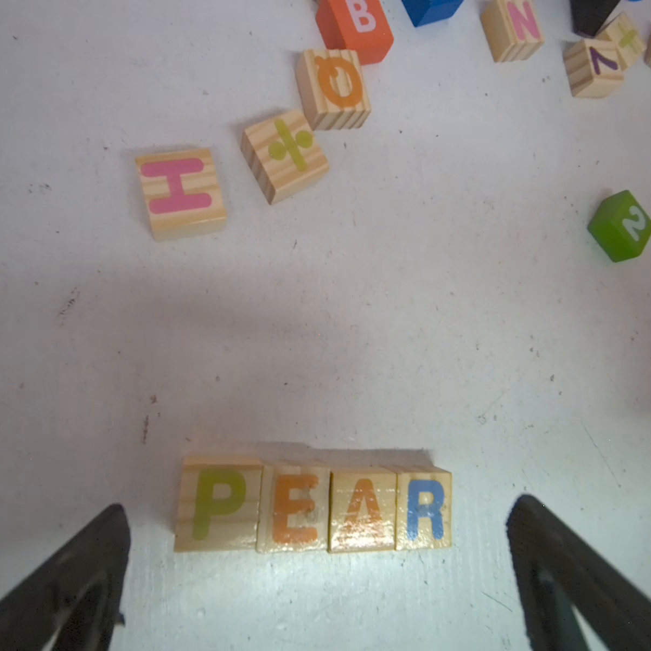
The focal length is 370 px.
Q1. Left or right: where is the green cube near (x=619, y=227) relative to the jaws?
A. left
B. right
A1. B

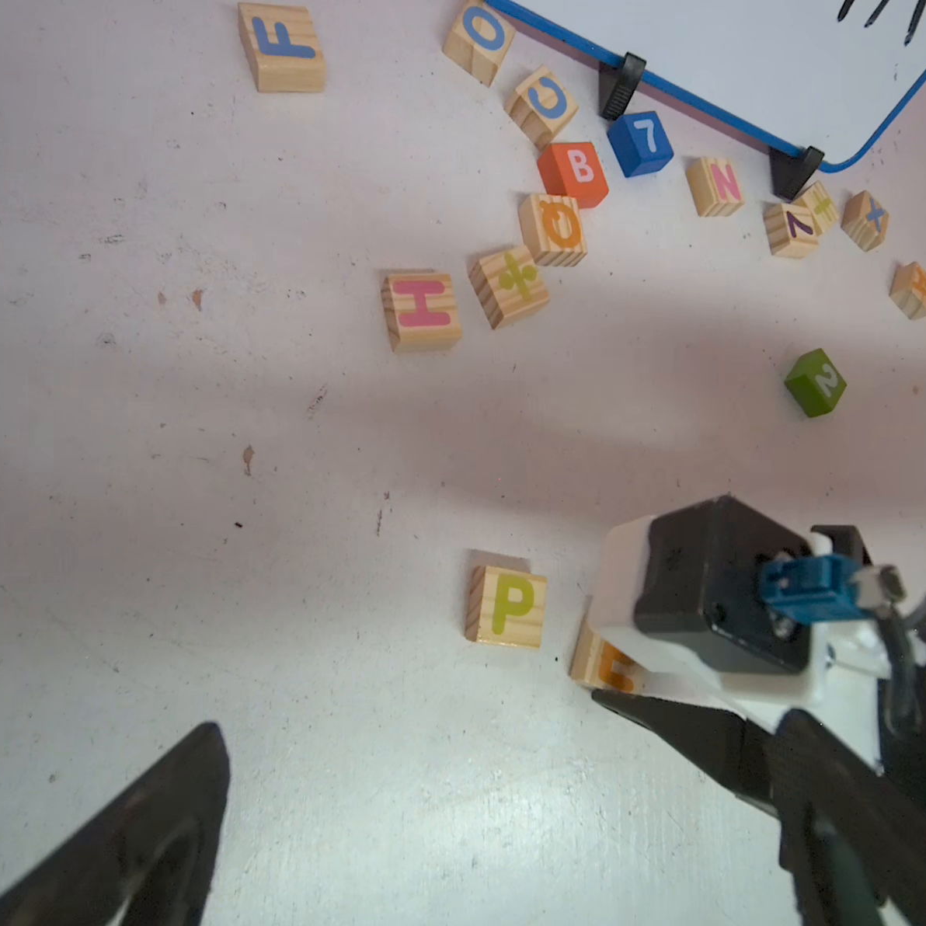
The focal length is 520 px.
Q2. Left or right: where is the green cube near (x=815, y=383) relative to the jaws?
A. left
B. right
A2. B

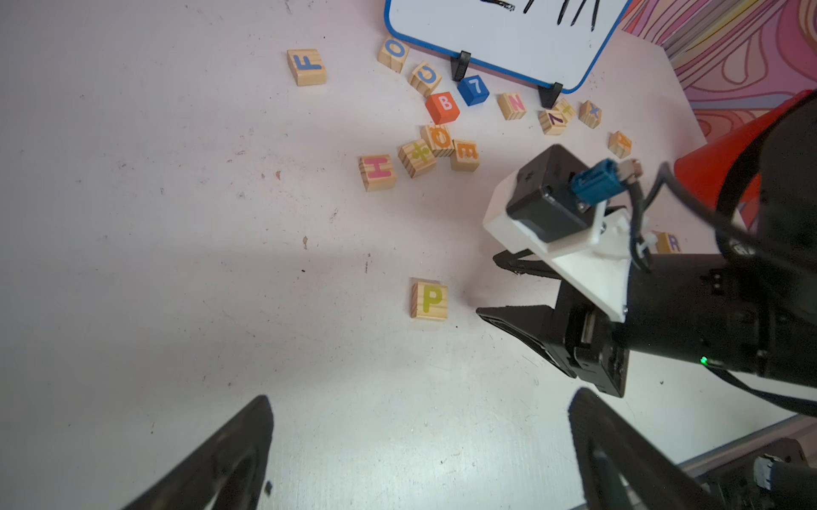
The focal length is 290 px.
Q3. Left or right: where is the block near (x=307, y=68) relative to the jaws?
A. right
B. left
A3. B

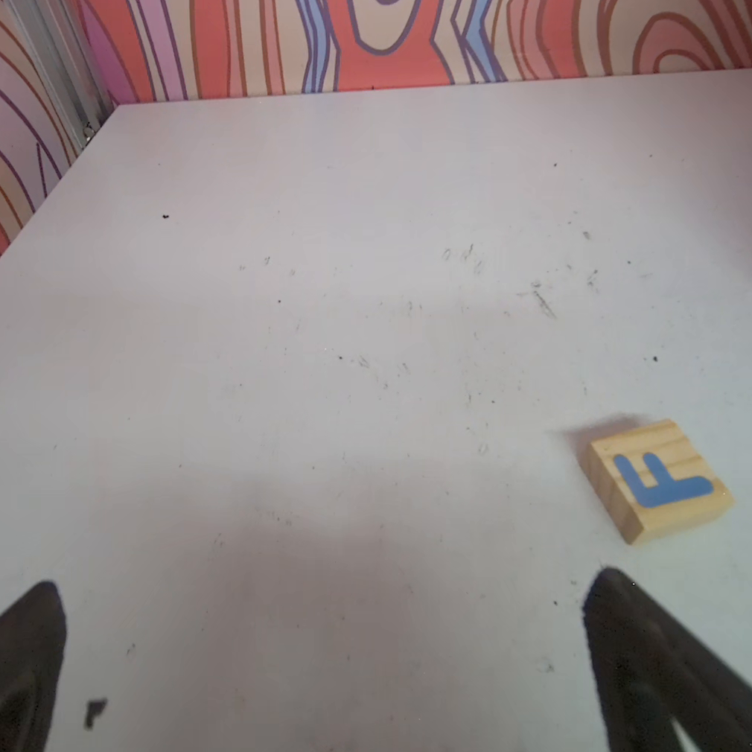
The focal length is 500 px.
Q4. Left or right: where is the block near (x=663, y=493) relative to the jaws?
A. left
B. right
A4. B

